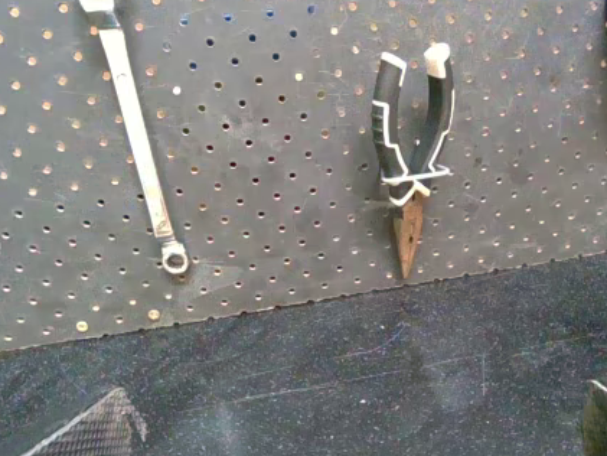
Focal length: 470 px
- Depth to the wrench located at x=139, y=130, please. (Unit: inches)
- about 11.9 inches
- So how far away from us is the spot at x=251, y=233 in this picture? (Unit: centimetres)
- about 34.4 centimetres
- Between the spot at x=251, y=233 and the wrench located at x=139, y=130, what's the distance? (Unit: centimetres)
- about 10.1 centimetres
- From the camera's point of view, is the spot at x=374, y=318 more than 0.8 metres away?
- no
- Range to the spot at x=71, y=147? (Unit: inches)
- about 12.2 inches
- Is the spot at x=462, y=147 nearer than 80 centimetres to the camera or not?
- yes
